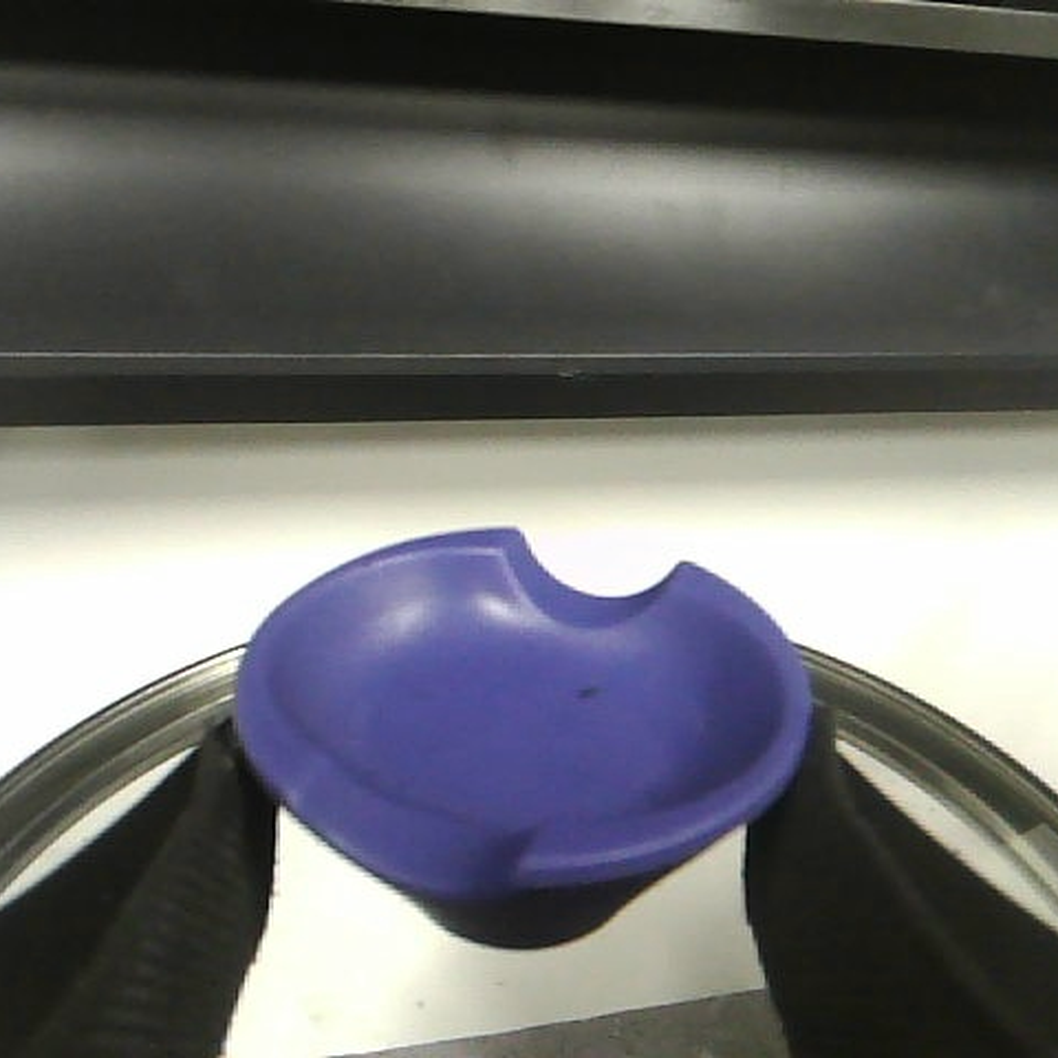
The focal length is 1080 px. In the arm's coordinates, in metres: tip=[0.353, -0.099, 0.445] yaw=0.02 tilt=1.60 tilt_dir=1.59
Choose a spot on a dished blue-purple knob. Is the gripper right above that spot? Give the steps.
Dished blue-purple knob: pixel (521, 739)
Where the gripper would land: (517, 794)
Error right in the image ≈ 0.001 m
Error up in the image ≈ 0.005 m
Image right, in the arm's axes = (cos(yaw), sin(yaw)) = (cos(0.02), sin(0.02)) = (1.000, 0.020)
Image up, in the arm's axes = (-sin(yaw), cos(yaw)) = (-0.020, 1.000)
Move = error right × image right + error up × image up = 0.001 × (1.000, 0.020) + 0.005 × (-0.020, 1.000) = (0.001, 0.005) m
New position = tip + move = (0.353, -0.099) + (0.001, 0.005) = (0.354, -0.094) m
Distance to move = √(0.001² + 0.005²) = 0.005 m
Lined up (within 0.02 m)? 0.005 < 0.02, so yes
